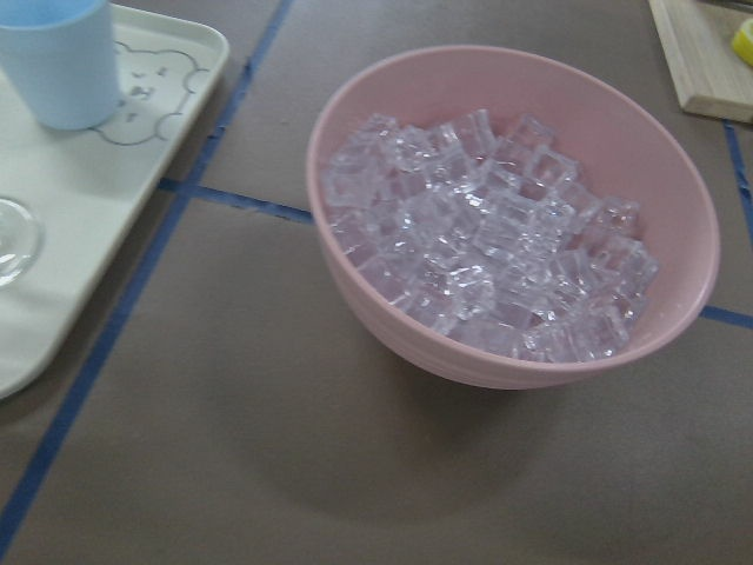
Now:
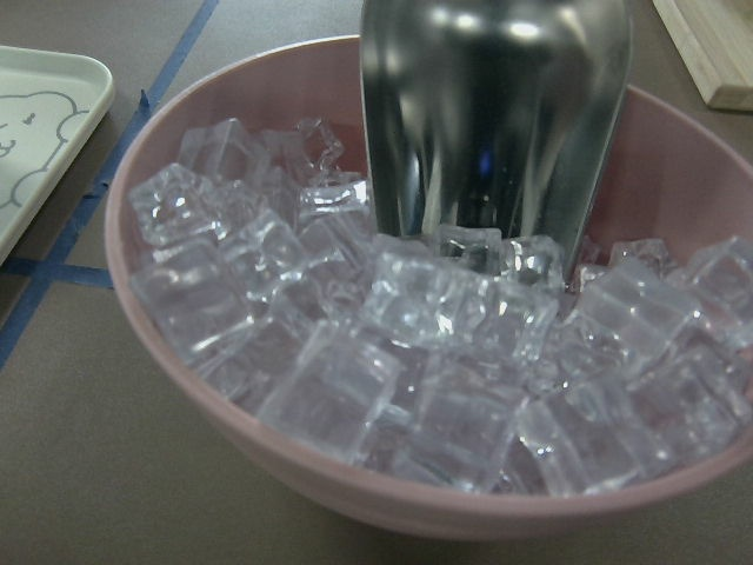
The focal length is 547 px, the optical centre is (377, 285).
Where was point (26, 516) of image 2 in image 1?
[194, 343]
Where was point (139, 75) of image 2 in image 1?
[240, 44]
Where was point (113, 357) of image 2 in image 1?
[241, 251]
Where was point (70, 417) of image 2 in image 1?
[216, 287]
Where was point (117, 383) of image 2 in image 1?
[246, 268]
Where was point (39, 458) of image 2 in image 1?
[199, 310]
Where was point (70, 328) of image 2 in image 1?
[210, 230]
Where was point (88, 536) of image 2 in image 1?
[236, 358]
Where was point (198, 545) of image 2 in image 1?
[306, 370]
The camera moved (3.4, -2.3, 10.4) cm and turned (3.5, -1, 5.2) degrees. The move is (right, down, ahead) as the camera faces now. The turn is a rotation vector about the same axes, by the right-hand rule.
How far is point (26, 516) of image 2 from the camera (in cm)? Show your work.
In image 1: (194, 343)
Lens distortion: small
Corrected for the turn = (194, 343) rotated by (-3.5, 1, -5.2) degrees = (210, 393)
Disparity in x = 210 - 26 = 184 px
Pixels from centre = 210 - 377 = -167 px
Depth = (focal length · move right - pixels from centre · move ahead) / disparity = (547 · 3.4 - (-167) · 10.4) / 184 = (1859.8 - (-1736.8)) / 184 = 3596.6 / 184 = 19.5 cm
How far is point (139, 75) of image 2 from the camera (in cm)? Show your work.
In image 1: (240, 44)
Lens distortion: small
Corrected for the turn = (240, 44) rotated by (-3.5, 1, -5.2) degrees = (234, 96)
Disparity in x = 234 - 139 = 95 px
Pixels from centre = 234 - 377 = -143 px
Depth = (focal length · move right - pixels from centre · move ahead) / disparity = (547 · 3.4 - (-143) · 10.4) / 95 = (1859.8 - (-1487.2)) / 95 = 3347 / 95 = 35.2 cm
